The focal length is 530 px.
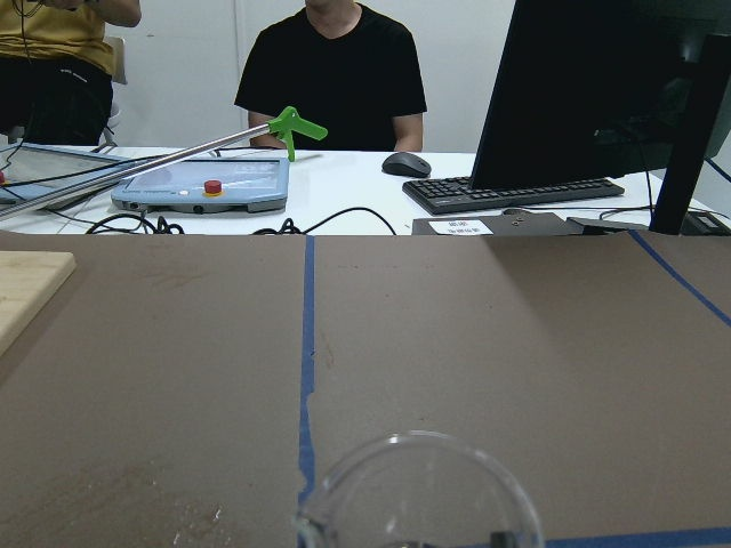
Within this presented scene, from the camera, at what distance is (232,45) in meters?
2.24

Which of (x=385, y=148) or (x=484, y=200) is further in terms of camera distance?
(x=385, y=148)

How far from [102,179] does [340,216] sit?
411 mm

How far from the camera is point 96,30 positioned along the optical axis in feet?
4.87

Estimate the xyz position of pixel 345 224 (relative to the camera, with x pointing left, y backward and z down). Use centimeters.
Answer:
(3.6, -89.9, -8.2)

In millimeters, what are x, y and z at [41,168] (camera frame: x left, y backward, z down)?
(601, -974, -192)

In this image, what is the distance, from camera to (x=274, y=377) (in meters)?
0.40

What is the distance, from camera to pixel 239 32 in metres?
2.22

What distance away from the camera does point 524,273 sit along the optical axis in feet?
1.86

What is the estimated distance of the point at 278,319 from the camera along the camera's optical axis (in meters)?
0.47

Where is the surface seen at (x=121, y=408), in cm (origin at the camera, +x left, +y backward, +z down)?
(17.0, -36.6, 9.4)

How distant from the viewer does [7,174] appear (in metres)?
0.94

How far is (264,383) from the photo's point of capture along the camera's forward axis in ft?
1.30

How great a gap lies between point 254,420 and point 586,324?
0.31 metres

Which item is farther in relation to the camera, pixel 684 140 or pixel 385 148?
pixel 385 148

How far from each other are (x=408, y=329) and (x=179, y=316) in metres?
0.20

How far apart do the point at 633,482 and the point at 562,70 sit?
47.7 cm

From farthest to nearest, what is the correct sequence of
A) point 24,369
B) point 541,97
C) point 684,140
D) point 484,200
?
point 484,200 > point 684,140 > point 541,97 > point 24,369

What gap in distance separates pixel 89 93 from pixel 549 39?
1275 mm

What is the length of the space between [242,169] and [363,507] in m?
0.84

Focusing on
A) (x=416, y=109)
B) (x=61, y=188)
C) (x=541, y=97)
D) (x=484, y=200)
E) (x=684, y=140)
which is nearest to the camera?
(x=541, y=97)

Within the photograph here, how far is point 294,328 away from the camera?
0.46 meters

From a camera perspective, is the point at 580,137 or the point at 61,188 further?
the point at 61,188
